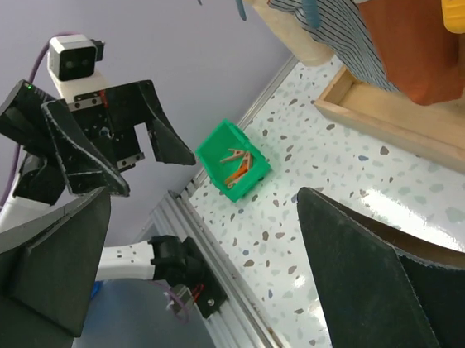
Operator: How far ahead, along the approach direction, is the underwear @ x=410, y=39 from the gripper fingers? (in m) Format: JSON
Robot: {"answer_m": 0.226}
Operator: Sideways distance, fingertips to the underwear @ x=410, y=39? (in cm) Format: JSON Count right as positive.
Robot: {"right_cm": 21.4}
